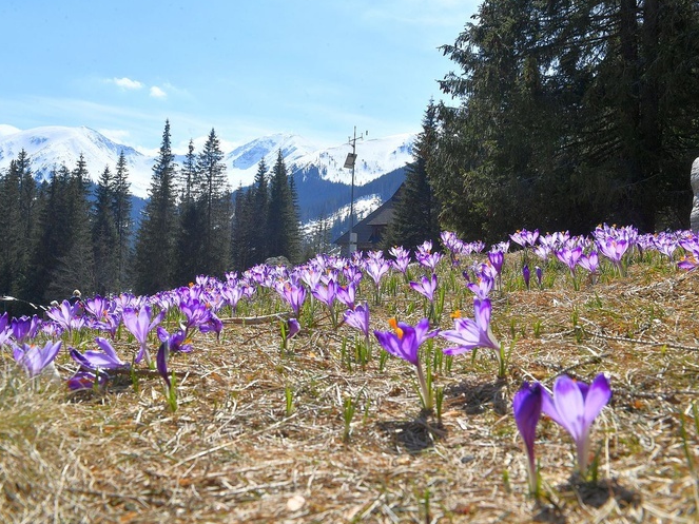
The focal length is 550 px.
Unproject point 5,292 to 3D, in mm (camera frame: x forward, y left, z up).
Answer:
(41951, 26731, -2380)

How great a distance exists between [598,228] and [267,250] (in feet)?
173

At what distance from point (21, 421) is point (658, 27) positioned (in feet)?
46.5

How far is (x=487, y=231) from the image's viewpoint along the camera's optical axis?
15.1 meters

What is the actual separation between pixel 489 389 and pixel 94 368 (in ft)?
4.57

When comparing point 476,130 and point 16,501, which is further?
point 476,130

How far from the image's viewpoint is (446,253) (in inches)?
301

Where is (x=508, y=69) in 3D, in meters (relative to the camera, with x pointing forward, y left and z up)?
(13.88, -3.99, 4.84)

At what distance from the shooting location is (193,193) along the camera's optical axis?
54861 mm

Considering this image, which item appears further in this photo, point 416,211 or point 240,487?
point 416,211

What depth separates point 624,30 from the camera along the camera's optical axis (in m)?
12.8

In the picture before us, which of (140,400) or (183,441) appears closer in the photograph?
(183,441)

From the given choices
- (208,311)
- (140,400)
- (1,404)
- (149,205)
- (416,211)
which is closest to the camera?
(1,404)

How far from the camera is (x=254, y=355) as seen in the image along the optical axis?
2482 mm

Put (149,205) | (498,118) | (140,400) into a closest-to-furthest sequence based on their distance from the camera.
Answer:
(140,400)
(498,118)
(149,205)

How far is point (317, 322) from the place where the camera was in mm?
3110

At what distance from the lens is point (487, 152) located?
591 inches

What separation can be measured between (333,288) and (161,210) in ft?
157

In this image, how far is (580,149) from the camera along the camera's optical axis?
13.8 meters

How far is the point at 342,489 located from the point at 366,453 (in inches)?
8.3

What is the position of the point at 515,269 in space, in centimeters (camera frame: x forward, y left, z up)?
(548, -164, -7)

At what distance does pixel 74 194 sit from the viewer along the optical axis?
4859cm

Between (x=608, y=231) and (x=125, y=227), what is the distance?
204ft
